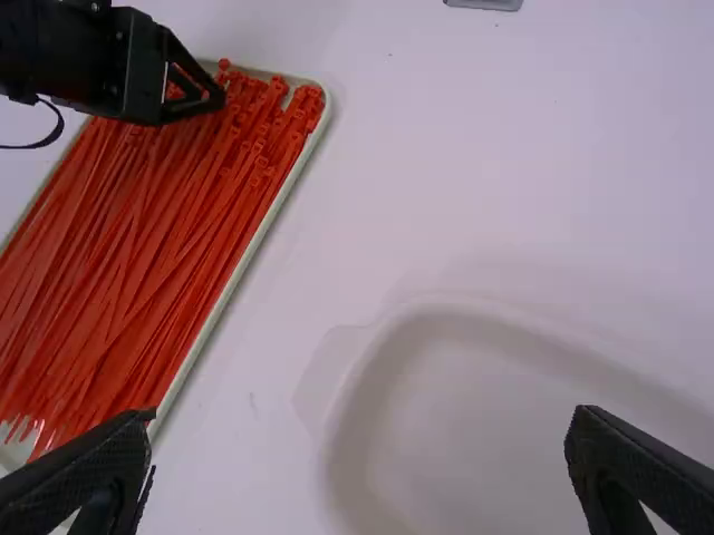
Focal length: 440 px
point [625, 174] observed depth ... 26.8 centimeters
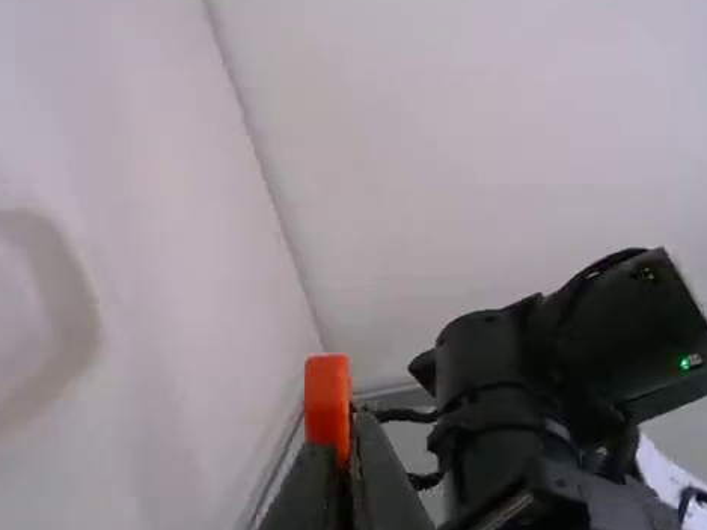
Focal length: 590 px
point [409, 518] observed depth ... 6.4 centimeters
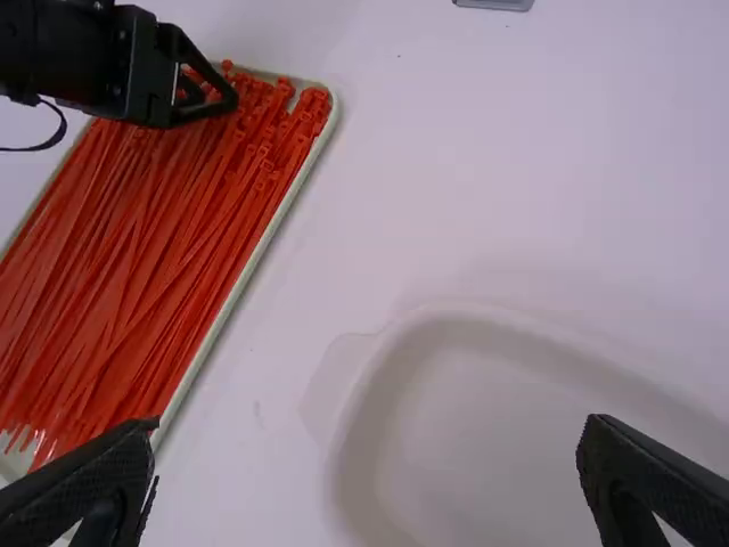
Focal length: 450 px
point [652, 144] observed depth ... 27.3 centimeters
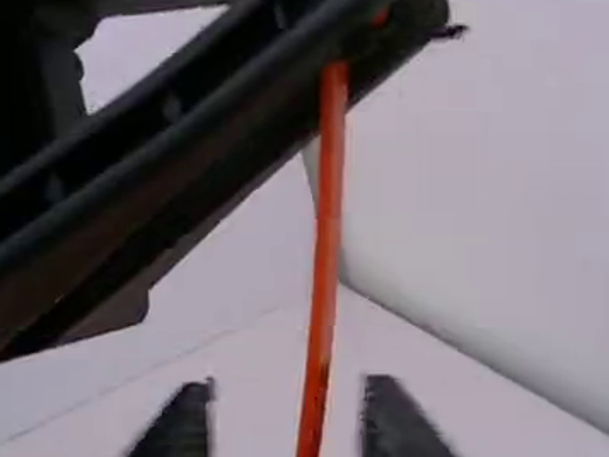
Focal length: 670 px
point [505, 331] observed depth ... 68.9 centimeters
